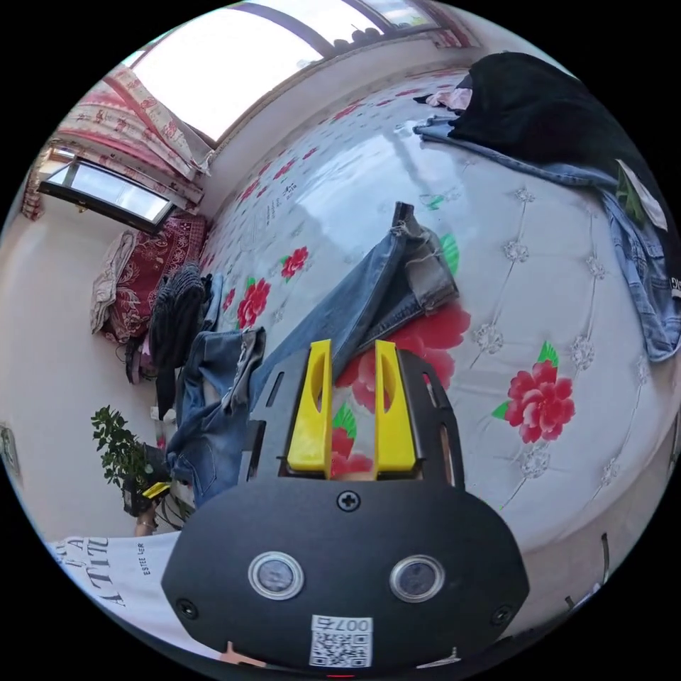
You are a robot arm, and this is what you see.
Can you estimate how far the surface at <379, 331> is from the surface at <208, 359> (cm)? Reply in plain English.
roughly 48 cm
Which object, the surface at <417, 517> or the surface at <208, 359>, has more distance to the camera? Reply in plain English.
The surface at <208, 359>, I'd say.
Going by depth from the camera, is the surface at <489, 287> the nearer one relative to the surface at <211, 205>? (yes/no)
yes
